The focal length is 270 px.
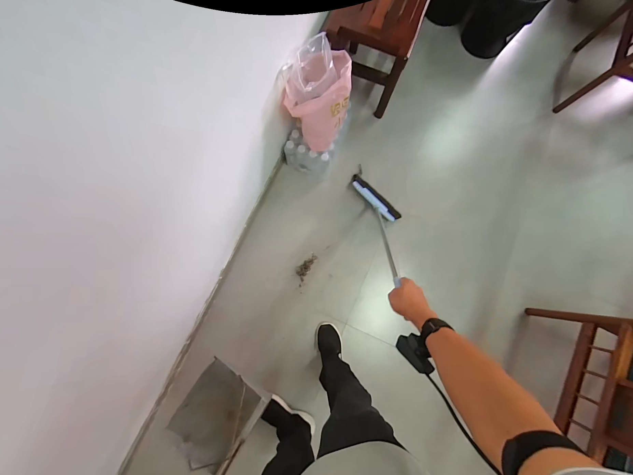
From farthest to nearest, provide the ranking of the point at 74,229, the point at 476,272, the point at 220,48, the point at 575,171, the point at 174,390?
the point at 575,171 > the point at 476,272 > the point at 174,390 > the point at 220,48 > the point at 74,229

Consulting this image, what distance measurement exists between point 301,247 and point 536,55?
146.2cm

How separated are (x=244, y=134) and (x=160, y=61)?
31.4 cm

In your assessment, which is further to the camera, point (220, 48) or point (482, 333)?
point (482, 333)

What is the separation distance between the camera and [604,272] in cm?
128.7

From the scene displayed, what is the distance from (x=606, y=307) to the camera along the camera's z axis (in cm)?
129.1

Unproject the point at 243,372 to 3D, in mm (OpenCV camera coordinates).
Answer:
(-313, 578, 1138)

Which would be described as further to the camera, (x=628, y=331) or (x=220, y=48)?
(x=628, y=331)

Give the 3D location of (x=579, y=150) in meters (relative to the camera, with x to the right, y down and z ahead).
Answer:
(1.341, -0.443, 1.358)

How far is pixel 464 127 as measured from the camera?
4.390 feet

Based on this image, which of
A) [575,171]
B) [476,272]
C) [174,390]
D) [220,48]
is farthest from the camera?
[575,171]

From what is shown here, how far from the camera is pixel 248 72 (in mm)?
813

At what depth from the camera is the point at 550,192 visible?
1.387 meters

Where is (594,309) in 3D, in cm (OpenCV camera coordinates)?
(136.2, 35.4, 130.6)

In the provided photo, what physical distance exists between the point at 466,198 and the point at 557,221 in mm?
515

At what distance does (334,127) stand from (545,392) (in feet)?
4.691

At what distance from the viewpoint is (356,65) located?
1136 millimetres

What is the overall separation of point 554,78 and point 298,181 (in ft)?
4.596

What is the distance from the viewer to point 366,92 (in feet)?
4.666

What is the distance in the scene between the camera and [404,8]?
0.963 meters

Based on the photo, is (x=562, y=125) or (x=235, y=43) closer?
(x=235, y=43)

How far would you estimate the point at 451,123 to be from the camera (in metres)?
1.352

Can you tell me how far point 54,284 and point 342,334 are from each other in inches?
39.55
